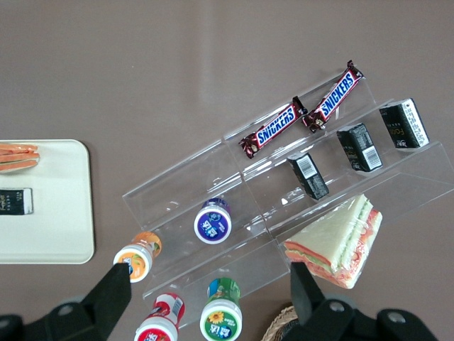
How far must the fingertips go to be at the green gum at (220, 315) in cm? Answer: 23.9 cm.
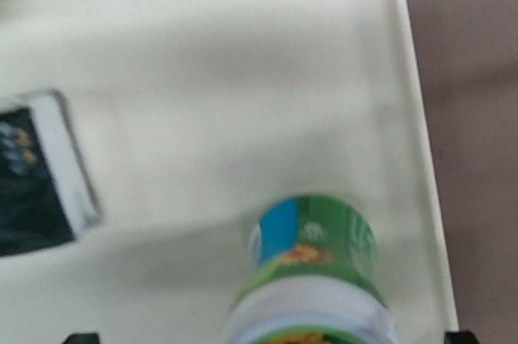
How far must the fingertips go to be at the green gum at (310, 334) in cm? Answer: 0.9 cm.
